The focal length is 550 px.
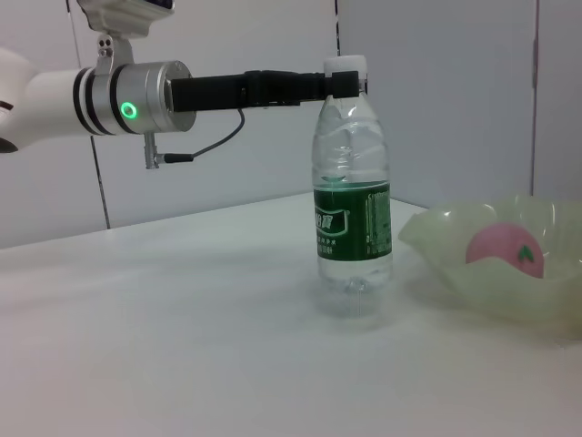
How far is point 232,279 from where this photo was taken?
567 millimetres

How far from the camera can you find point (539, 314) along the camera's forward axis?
1.356 feet

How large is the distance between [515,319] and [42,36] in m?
0.671

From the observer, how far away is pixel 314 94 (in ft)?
1.394

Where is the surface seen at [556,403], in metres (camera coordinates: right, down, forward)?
(0.153, 0.108, 0.327)

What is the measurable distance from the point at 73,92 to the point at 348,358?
311mm

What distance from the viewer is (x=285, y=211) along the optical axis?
0.827m

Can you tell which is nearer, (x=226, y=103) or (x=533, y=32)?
(x=226, y=103)

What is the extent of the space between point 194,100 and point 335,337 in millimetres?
218

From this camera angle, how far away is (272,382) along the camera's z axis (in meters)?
0.374

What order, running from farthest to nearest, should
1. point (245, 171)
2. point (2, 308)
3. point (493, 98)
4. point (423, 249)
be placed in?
1. point (245, 171)
2. point (493, 98)
3. point (2, 308)
4. point (423, 249)

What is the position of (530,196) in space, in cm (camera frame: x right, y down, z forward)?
(23.9, -2.4, 56.8)

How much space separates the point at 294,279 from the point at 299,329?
0.111m

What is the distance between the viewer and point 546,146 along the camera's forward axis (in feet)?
1.906

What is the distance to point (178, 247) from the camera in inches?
27.38

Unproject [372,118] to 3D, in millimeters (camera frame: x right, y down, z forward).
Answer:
(57, -77, 420)

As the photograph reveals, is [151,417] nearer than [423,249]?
Yes

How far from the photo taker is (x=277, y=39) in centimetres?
87.0

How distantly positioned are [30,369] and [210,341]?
134 mm

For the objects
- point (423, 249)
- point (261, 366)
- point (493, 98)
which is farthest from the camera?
point (493, 98)

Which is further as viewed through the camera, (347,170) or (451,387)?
(347,170)

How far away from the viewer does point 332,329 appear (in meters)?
0.444

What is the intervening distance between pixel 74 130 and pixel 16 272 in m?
0.250
